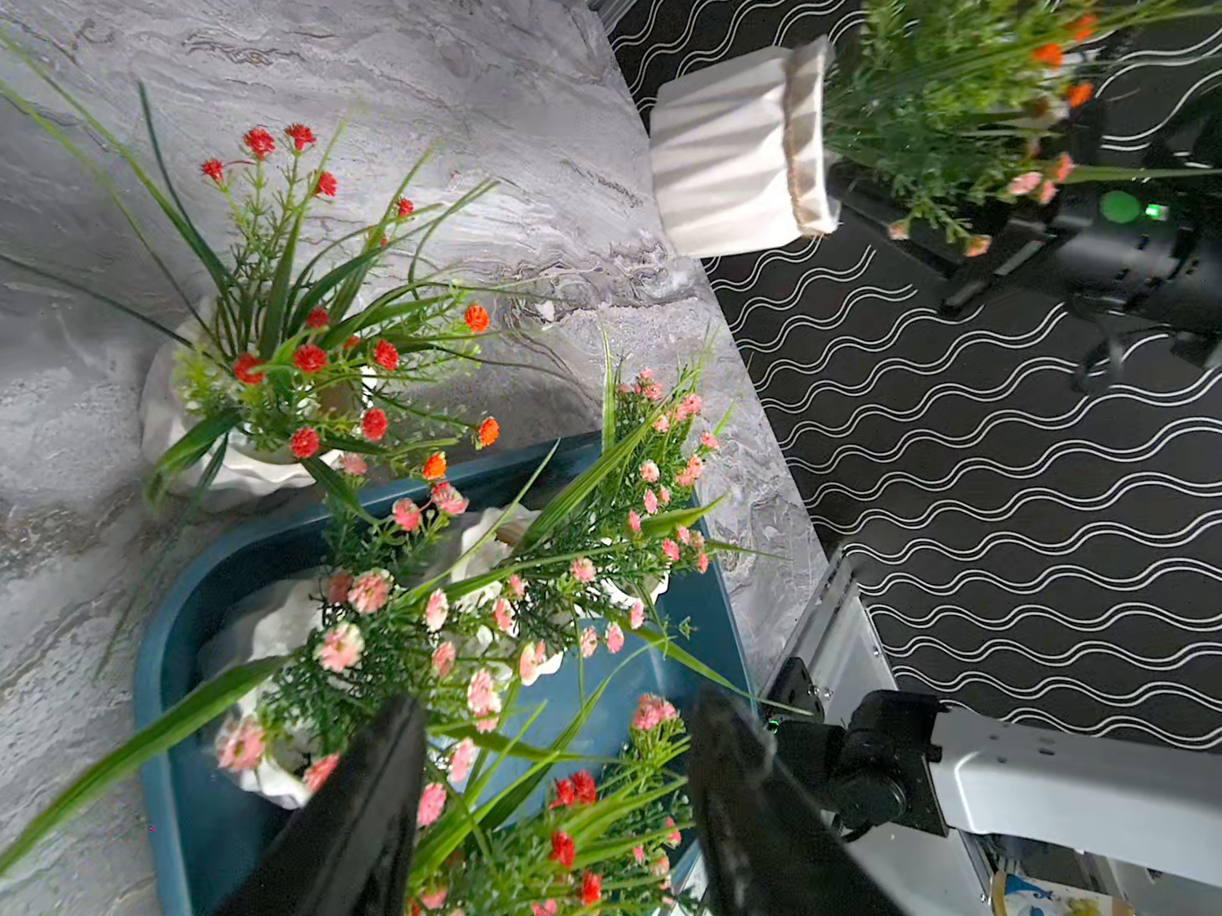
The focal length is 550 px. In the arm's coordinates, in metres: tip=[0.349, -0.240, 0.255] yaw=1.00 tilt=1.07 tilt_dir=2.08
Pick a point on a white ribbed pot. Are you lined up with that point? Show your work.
White ribbed pot: at (739, 117)
Going straight down, the gripper lands at: (340, 708)
Offset right in the picture ≈ 0.119 m
Offset up in the picture ≈ 0.240 m
Picture right, in the arm's axes = (cos(yaw), sin(yaw)) = (cos(1.00), sin(1.00)) = (0.540, 0.841)
Picture up, in the arm's axes = (-sin(yaw), cos(yaw)) = (-0.841, 0.540)
Move = offset right × picture right + offset up × picture up = 0.119 × (0.540, 0.841) + 0.240 × (-0.841, 0.540) = (-0.138, 0.230) m
New position = tip + move = (0.349, -0.240) + (-0.138, 0.230) = (0.211, -0.010) m
Distance to move = √((-0.138)² + 0.230²) = 0.268 m
Lined up (within 0.02 m)? 0.268 ≥ 0.02, so no
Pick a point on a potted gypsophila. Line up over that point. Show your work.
Potted gypsophila: at (941, 103)
Going straight down, the gripper lands at: (340, 708)
Offset right in the picture ≈ 0.167 m
Offset up in the picture ≈ 0.223 m
Picture right, in the arm's axes = (cos(yaw), sin(yaw)) = (cos(1.00), sin(1.00)) = (0.540, 0.841)
Picture up, in the arm's axes = (-sin(yaw), cos(yaw)) = (-0.841, 0.540)
Move = offset right × picture right + offset up × picture up = 0.167 × (0.540, 0.841) + 0.223 × (-0.841, 0.540) = (-0.097, 0.261) m
New position = tip + move = (0.349, -0.240) + (-0.097, 0.261) = (0.252, 0.021) m
Distance to move = √((-0.097)² + 0.261²) = 0.278 m
Already lined up (within 0.02 m)? 0.278 ≥ 0.02, so no
